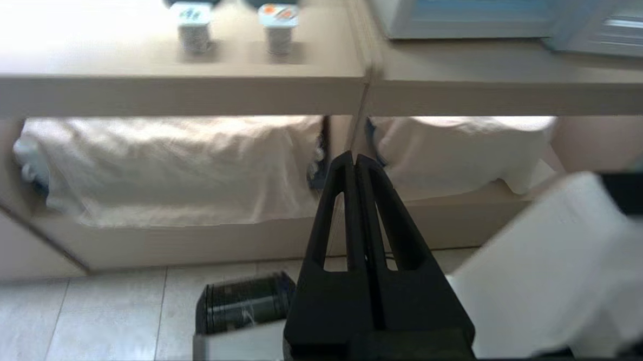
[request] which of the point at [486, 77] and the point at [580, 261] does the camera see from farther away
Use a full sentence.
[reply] When the point at [486, 77] and the point at [580, 261] are compared by camera distance, the farther is the point at [486, 77].
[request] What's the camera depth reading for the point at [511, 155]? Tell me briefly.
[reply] The depth of the point at [511, 155] is 1.060 m.
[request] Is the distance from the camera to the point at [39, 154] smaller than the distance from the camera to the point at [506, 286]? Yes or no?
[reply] no
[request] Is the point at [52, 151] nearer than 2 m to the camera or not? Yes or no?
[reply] yes
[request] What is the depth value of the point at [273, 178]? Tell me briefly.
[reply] The point at [273, 178] sits 0.971 m from the camera.
